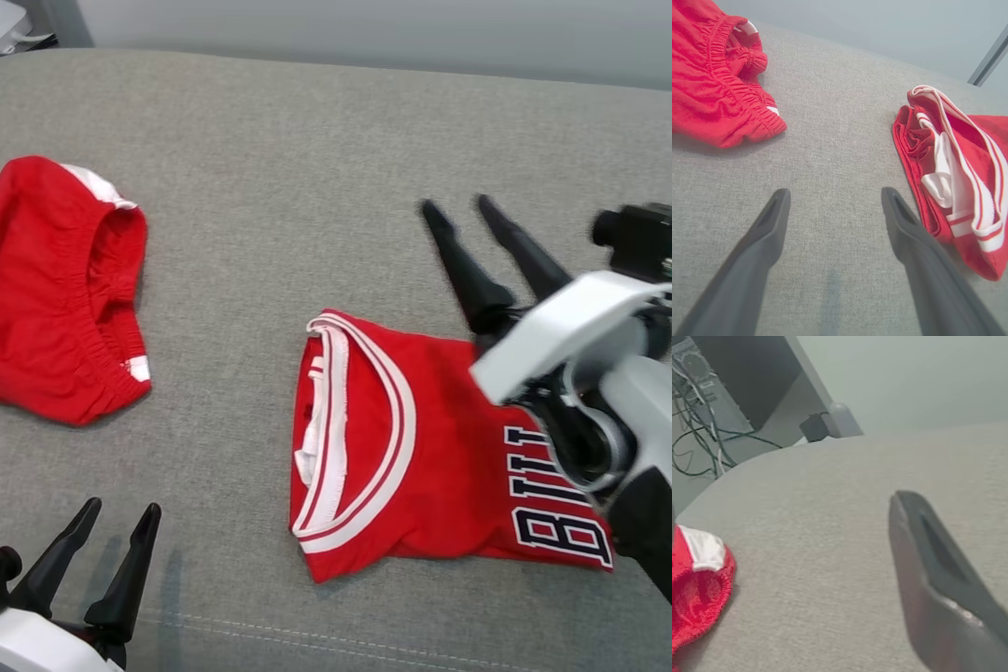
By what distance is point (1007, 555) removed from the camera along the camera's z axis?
0.33 meters

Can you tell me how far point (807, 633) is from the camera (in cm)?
35.4

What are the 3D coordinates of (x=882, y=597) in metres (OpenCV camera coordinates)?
(0.025, 0.055, 0.347)

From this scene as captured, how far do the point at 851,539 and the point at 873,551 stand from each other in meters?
0.03

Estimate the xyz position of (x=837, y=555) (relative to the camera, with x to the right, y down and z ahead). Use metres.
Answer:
(-0.003, 0.036, 0.399)

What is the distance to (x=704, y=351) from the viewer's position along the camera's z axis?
1.24 metres

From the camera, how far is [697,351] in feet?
4.05

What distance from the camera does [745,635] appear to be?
1.246 feet

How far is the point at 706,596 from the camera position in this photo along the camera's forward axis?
0.42 m

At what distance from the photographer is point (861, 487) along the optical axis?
18.05 inches

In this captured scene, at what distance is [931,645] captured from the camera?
0.09 m

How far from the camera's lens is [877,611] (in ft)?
1.11

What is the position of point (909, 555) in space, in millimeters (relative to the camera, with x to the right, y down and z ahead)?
(11, 9, 97)

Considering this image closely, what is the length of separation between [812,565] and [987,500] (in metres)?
0.13
